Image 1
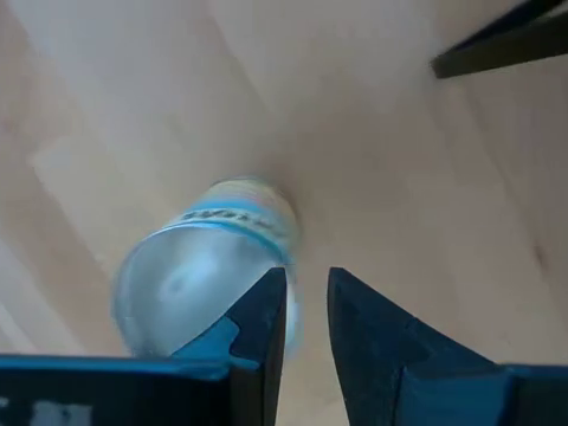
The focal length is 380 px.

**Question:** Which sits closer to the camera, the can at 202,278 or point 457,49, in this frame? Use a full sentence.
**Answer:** Comparing the can at 202,278 and point 457,49, the smaller distance from the camera belongs to the can at 202,278.

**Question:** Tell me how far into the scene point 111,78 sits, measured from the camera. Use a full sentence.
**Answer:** Along the camera's viewing axis, point 111,78 is 21.1 cm out.

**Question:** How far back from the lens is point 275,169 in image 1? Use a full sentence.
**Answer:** The distance from the camera to point 275,169 in image 1 comes out to 22.0 cm.

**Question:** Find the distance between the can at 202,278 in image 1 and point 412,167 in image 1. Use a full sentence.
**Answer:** Measured in 3D, the distance from the can at 202,278 in image 1 to point 412,167 in image 1 is 13.8 cm.

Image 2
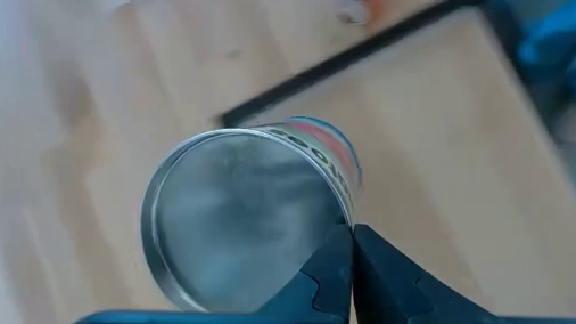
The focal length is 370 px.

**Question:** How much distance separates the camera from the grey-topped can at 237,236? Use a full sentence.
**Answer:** The camera is separated from the grey-topped can at 237,236 by 13.1 cm.

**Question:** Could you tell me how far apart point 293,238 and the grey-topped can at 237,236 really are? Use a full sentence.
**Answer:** The real-world distance between point 293,238 and the grey-topped can at 237,236 is approximately 2.0 cm.

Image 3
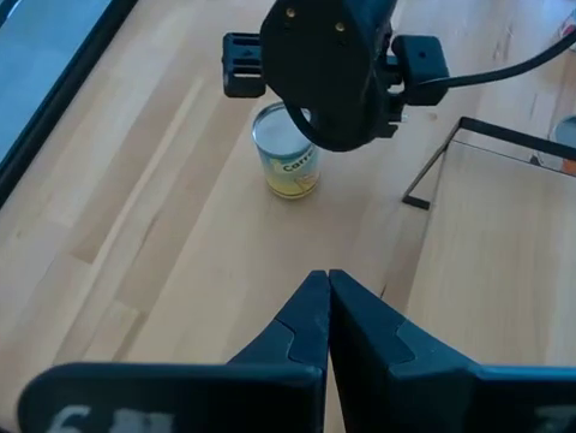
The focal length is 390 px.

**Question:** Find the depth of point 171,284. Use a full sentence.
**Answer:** The z-distance from the camera to point 171,284 is 45.8 cm.

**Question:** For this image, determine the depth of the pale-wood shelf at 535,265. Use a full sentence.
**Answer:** From the lens, the pale-wood shelf at 535,265 is about 30.7 cm away.

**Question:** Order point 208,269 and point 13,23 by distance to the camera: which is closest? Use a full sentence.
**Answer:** Between point 13,23 and point 208,269, the nearer to the camera turns out to be point 208,269.

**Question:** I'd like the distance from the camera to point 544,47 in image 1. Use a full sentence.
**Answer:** Point 544,47 in image 1 is at a depth of 11.3 cm.

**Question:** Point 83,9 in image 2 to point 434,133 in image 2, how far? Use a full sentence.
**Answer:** Taking depth into account, point 83,9 in image 2 and point 434,133 in image 2 are 46.1 cm apart.

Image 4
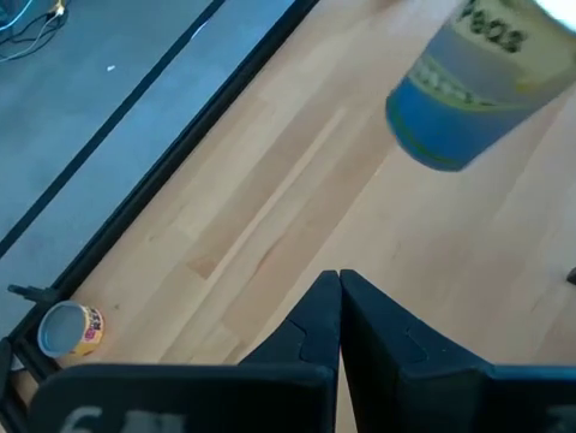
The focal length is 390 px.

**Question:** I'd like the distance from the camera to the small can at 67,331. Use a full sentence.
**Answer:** Along the camera's viewing axis, the small can at 67,331 is 46.1 cm out.

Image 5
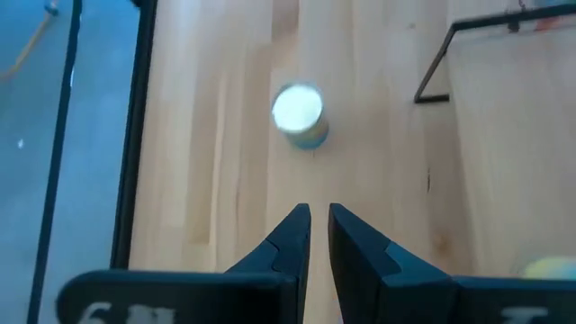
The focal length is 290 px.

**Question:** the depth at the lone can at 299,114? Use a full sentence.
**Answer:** From where the picture was taken, the lone can at 299,114 is about 37.2 cm away.

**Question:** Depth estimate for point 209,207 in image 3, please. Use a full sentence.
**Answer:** Seen from the camera, point 209,207 in image 3 lies at a depth of 48.7 cm.

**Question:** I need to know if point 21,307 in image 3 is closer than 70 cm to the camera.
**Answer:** yes

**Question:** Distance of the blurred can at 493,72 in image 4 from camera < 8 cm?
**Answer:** no

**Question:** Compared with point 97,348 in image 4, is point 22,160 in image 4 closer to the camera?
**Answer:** no

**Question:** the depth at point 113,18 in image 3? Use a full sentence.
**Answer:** Measured from the camera, point 113,18 in image 3 is 56.8 cm away.

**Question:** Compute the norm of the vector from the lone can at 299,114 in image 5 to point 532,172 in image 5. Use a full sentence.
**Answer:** The distance separating the lone can at 299,114 in image 5 and point 532,172 in image 5 is roughly 24.5 cm.

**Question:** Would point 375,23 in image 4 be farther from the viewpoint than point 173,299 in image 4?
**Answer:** yes

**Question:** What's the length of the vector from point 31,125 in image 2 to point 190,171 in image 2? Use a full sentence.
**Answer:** distance from point 31,125 in image 2 to point 190,171 in image 2 is roughly 46.3 cm

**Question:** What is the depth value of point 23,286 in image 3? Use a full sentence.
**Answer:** The range from the camera to point 23,286 in image 3 is 46.0 cm.

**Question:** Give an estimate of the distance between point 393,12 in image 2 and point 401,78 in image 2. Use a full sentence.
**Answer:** Going straight from point 393,12 in image 2 to point 401,78 in image 2 covers 19.5 cm.

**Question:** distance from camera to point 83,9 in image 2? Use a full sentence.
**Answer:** Point 83,9 in image 2 is at a depth of 48.8 cm.

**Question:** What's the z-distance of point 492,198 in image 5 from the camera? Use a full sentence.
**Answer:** The distance between the lens and point 492,198 in image 5 is 26.1 cm.

